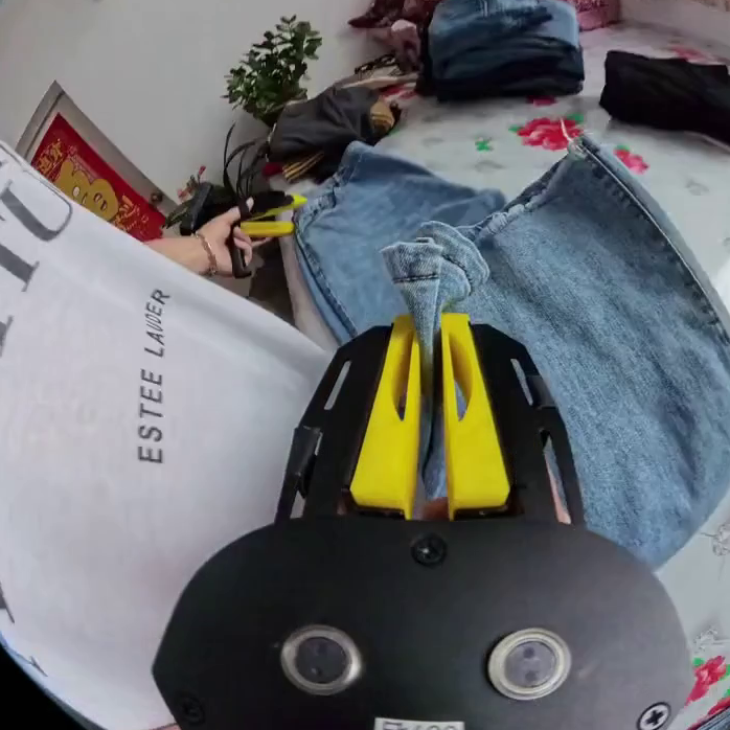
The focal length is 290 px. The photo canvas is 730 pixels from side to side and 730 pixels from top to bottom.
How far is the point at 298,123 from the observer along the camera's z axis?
0.524m

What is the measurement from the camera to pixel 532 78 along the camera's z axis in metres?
0.342

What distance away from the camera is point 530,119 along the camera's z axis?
354 millimetres

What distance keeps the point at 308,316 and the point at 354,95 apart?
21.39 inches

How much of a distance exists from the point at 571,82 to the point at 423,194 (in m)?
0.470

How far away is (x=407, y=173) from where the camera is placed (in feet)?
1.206

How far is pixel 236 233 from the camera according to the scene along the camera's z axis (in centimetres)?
39.7

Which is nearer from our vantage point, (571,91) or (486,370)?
(486,370)

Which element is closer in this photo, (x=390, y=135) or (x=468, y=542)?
(x=468, y=542)

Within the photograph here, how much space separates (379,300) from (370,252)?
0.082 m

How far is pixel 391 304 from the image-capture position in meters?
0.309

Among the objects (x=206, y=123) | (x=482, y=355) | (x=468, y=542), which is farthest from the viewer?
(x=206, y=123)

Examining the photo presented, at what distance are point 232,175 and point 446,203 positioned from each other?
115.4 cm

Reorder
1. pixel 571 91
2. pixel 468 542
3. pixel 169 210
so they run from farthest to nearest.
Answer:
pixel 169 210, pixel 571 91, pixel 468 542

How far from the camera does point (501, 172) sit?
337mm

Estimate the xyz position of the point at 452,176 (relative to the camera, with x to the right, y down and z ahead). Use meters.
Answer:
(0.129, -0.294, 0.381)

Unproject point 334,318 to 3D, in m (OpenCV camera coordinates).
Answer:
(-0.037, -0.053, 0.338)

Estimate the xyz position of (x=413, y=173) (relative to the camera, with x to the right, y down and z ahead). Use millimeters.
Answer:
(63, -278, 362)

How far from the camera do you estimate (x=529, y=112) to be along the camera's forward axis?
1.194 feet

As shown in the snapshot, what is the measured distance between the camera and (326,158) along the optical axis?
0.556m

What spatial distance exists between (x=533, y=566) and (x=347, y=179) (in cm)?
52.2

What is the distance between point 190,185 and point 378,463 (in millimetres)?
1393
